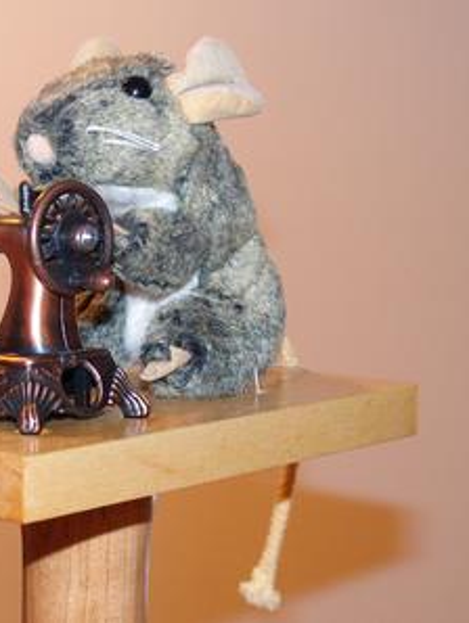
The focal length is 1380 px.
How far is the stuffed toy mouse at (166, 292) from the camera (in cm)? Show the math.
Edge pixels: (199, 39), (271, 610)
Physical size ~ 21.6 cm
Apparent size = sqrt((271 - 199)**2 + (610 - 39)**2) = 576 px
Distance from the camera = focal length * physical size / apparent size = 1380 * 21.6 / 576 = 51.8 cm
